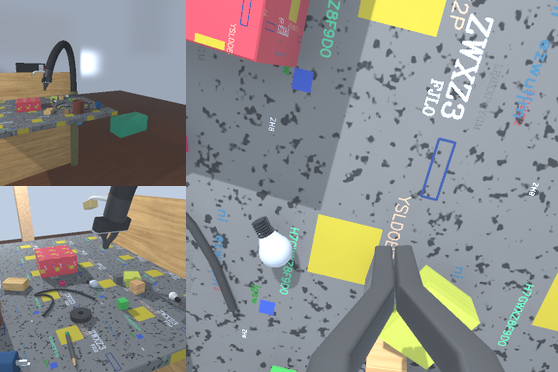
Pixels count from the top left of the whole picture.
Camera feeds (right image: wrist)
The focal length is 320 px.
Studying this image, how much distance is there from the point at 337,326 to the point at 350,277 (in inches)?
6.12

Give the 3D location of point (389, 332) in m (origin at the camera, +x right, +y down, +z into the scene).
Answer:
(0.013, 0.107, 0.231)

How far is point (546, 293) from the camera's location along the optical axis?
0.244 metres

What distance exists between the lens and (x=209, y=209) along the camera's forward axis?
23.9 cm

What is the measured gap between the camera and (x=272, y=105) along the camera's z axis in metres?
0.211

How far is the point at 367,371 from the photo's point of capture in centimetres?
23.9

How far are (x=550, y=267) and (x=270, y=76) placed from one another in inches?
9.48

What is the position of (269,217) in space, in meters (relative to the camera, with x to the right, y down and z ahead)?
(-0.076, 0.023, 0.238)

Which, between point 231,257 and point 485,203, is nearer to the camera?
point 485,203

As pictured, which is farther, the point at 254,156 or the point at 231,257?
the point at 231,257

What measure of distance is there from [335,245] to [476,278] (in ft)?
0.363

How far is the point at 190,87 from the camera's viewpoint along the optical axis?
0.692 ft

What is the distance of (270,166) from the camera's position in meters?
0.225

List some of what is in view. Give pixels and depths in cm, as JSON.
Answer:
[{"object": "block", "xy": [384, 358], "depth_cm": 24.6}, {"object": "bulb", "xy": [271, 244], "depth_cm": 22.3}]

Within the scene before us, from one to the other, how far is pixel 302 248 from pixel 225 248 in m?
0.062

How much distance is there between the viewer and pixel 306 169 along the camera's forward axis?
22.4 cm

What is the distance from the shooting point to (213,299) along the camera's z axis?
265mm
